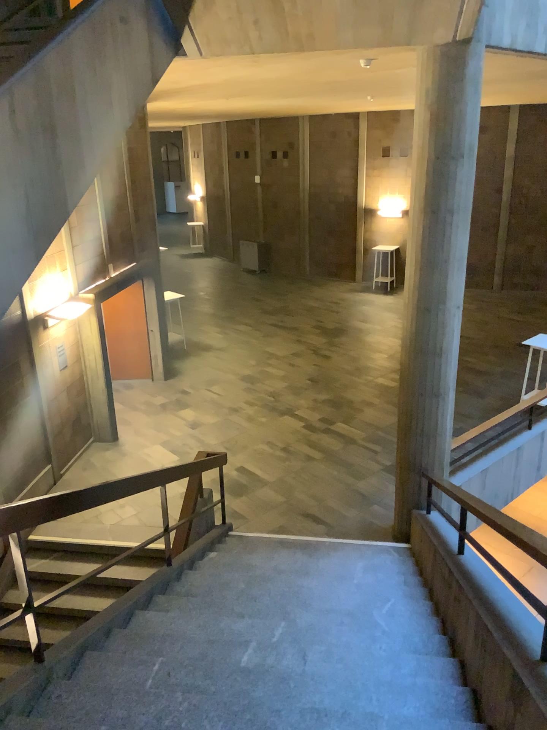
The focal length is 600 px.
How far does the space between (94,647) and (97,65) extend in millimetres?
3299

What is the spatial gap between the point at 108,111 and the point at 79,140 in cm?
58

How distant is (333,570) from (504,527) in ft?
7.73

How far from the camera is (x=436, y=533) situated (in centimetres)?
423

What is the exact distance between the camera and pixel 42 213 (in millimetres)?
2980

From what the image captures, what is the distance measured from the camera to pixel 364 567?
493cm

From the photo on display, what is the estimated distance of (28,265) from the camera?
2.91m

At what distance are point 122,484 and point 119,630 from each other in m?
0.84

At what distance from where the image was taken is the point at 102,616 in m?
3.41

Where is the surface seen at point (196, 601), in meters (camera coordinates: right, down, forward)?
(-0.50, 1.61, 3.97)

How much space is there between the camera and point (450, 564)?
3707mm

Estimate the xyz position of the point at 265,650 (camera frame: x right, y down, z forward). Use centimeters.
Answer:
(-4, 156, 322)

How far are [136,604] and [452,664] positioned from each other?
192cm

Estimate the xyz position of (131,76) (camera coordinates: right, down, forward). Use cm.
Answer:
(-99, -197, 425)

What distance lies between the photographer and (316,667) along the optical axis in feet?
10.0

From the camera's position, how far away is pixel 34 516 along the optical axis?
102 inches

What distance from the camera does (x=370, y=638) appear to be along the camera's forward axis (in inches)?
135
